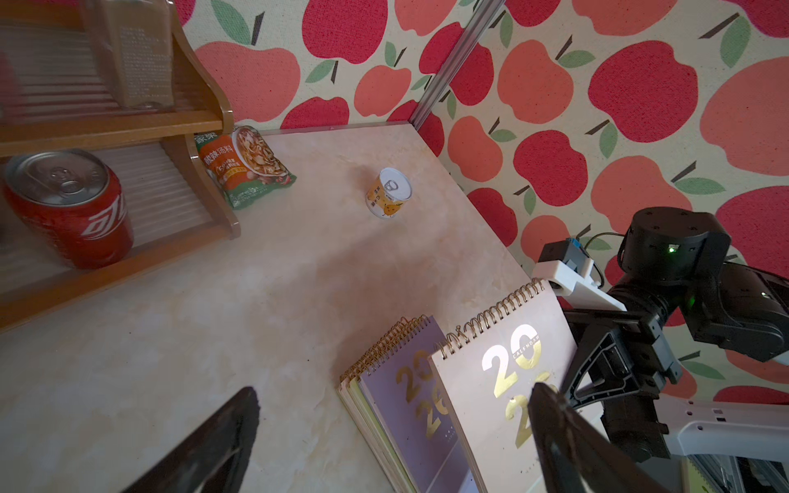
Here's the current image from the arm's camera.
In this camera frame, is the red can above or below where the gripper is pointing, i.e. should it move up or down?
[a] up [b] down
a
Compute the depth of the red can in camera coordinates.
[a] 60.8 centimeters [b] 102.6 centimeters [c] 21.3 centimeters [d] 36.0 centimeters
c
Which side would I find the red can on relative to my fingers, left or right?
[a] right [b] left
b
